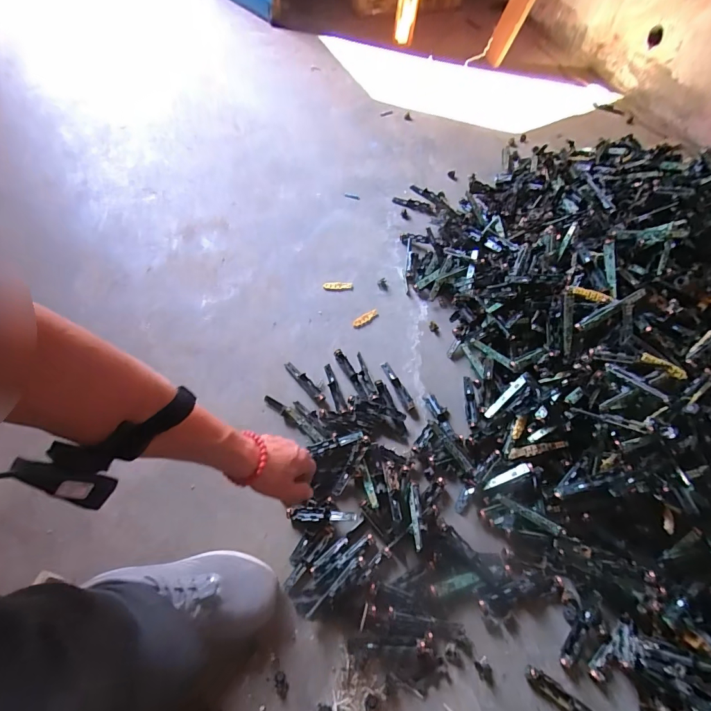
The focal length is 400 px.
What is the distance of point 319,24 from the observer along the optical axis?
4.432 ft

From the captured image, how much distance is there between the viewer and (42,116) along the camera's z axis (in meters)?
1.14

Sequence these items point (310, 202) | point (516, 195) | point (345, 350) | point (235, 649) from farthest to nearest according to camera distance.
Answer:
point (310, 202) > point (516, 195) > point (345, 350) > point (235, 649)

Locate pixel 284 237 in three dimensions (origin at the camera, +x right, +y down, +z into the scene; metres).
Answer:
(-0.161, -0.269, 0.911)

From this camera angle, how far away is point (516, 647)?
0.55 metres

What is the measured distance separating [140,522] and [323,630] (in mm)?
317

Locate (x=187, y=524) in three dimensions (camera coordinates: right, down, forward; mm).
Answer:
(-260, 261, 621)

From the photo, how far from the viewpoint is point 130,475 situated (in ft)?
2.11

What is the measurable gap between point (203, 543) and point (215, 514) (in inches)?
1.70

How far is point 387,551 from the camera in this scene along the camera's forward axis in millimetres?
590

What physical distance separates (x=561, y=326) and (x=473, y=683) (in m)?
0.52

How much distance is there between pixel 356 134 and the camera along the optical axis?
3.440 ft

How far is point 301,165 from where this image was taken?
1.05 meters

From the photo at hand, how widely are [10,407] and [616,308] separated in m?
0.71

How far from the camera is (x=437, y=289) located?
81.8 cm

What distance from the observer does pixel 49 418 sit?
291 mm

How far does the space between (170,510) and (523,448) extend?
1.859 ft

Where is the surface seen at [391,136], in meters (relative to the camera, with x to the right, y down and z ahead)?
(0.094, -0.578, 1.060)

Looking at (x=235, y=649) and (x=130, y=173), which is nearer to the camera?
(x=235, y=649)

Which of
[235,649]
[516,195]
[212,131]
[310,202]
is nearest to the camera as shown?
[235,649]

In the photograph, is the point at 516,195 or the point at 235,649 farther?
the point at 516,195

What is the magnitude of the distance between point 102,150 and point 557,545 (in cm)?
135.7

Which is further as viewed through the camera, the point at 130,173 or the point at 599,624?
the point at 130,173
